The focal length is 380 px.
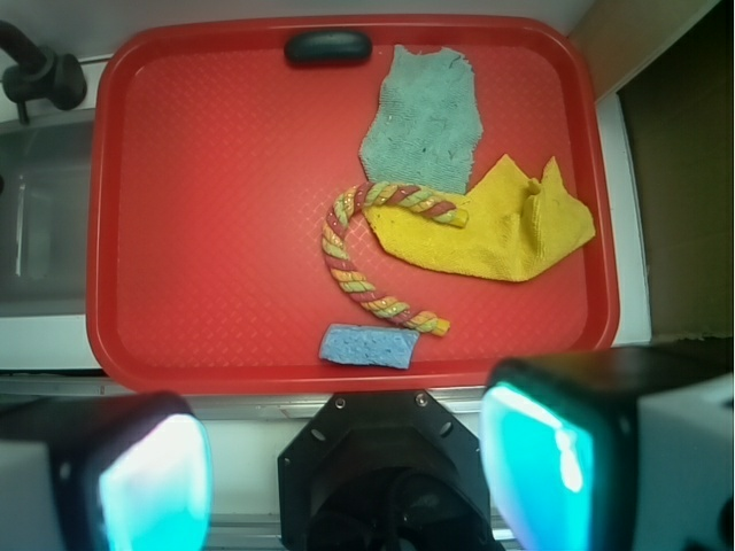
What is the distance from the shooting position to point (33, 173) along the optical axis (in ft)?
0.972

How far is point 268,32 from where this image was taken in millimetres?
293

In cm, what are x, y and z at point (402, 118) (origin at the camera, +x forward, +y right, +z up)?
(29.4, 4.2, 12.7)

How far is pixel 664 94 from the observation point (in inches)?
10.59

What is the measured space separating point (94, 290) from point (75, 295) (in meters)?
0.035

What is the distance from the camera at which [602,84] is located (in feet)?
0.934

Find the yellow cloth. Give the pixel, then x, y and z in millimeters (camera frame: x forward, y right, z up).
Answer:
(504, 230), at (278, 115, 38)

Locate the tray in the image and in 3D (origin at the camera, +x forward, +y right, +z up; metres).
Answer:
(206, 230), at (0.289, -0.110, 0.039)

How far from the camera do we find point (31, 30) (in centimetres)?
27.2

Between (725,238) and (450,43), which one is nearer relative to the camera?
(725,238)

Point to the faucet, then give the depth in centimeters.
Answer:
(40, 76), 26.9 centimeters

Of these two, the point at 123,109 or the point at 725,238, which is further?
the point at 123,109

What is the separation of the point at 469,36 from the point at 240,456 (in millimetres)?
380

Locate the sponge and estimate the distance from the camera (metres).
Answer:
(368,344), 0.264 metres

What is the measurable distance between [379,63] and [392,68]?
13 millimetres

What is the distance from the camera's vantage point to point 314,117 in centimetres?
29.9

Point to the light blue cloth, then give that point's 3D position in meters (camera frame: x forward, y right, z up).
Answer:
(425,115), at (0.295, 0.060, 0.130)

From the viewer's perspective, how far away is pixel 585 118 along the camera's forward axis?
293mm

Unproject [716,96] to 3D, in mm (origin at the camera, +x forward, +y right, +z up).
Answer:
(221, 248, 125)

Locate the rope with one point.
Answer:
[343,257]

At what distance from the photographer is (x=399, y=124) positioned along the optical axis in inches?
11.56

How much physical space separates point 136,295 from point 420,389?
8.79 inches
